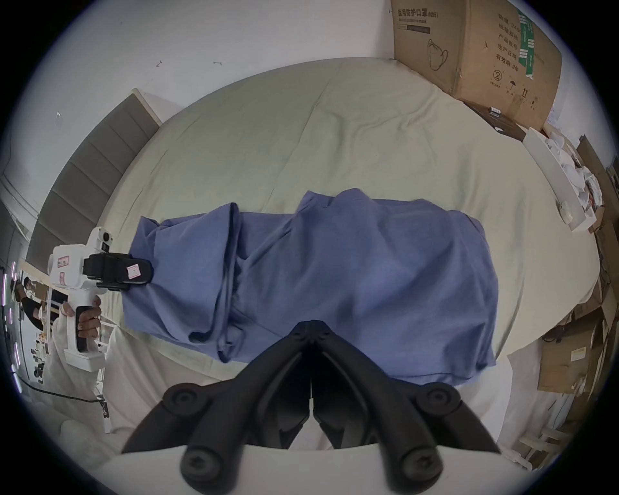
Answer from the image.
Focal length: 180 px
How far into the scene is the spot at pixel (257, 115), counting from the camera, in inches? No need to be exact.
14 in
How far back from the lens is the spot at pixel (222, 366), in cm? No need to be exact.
16 cm
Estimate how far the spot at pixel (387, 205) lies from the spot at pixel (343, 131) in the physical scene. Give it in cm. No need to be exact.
16 cm
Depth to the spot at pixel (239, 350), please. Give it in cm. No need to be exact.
14 cm
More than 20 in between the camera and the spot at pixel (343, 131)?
No
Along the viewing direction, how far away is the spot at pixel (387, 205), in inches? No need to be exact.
7 in
